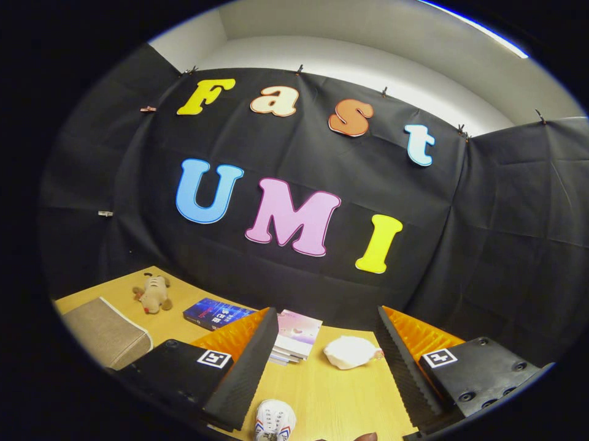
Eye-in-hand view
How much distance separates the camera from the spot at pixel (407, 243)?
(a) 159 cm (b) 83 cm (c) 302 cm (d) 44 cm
b
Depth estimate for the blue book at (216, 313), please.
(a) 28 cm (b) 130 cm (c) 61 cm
c
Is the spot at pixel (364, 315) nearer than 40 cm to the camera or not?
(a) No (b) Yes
a
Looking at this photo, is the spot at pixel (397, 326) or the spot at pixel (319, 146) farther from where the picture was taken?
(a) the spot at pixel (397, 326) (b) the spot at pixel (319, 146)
b
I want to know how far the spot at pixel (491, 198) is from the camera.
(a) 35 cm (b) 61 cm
b
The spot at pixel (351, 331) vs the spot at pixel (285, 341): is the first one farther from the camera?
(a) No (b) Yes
b
